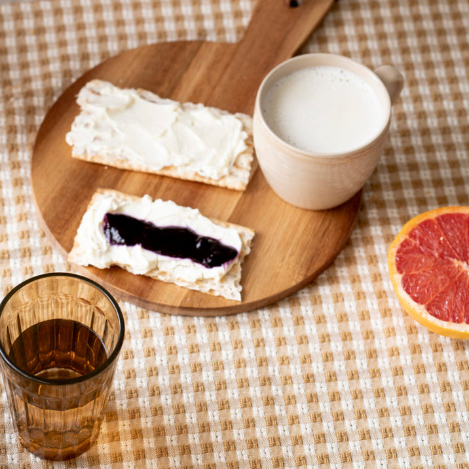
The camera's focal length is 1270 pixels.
How far back from the lens is the amber drinking glass at (x=58, y=361)? Use inches. No need to be exact. Reply in plain English.
The amber drinking glass at (x=58, y=361) is at a depth of 28 in.
Camera distance of the ceramic mug at (x=323, y=126)? Use inches. No need to be exact. Reply in plain English.
The range from the camera to the ceramic mug at (x=323, y=126) is 31 in.
The crispbread cracker at (x=139, y=164) is how far from the camera? Use inches. No need to be exact. Reply in plain English.
The camera's distance to the crispbread cracker at (x=139, y=164) comes out to 32 in.
Now find how far the cracker with cream cheese at (x=162, y=136) is from the crispbread cracker at (x=139, y=164). Use inches. No need to be exact. Reply in plain English.
distance from the crispbread cracker at (x=139, y=164) to the cracker with cream cheese at (x=162, y=136) is roughly 1 in
Who's farther from the camera here, the surface at (x=43, y=438) or the cracker with cream cheese at (x=162, y=136)? Reply in plain English.
Of the surface at (x=43, y=438) and the cracker with cream cheese at (x=162, y=136), the one sitting further away is the cracker with cream cheese at (x=162, y=136).
10 in — is the surface at (x=126, y=468) closer than that to the camera? Reply YES or NO.
NO
